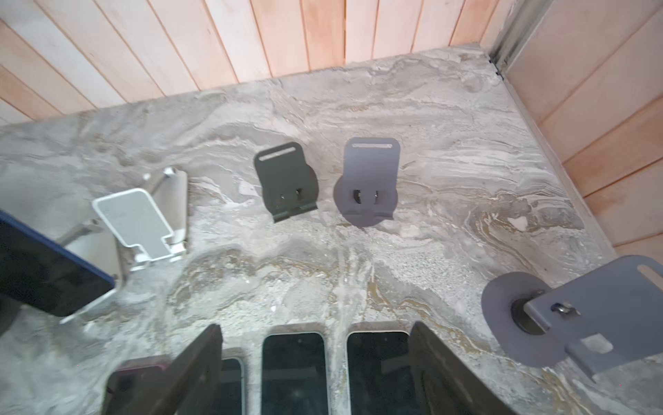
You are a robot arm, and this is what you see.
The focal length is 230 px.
Which half of a mirrored copy of this photo contains the dark phone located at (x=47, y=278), right or left?
=> Right
Assuming grippers parked at each side edge of the image and the closer one picks things up, will the right gripper pick up the dark phone?
=> No
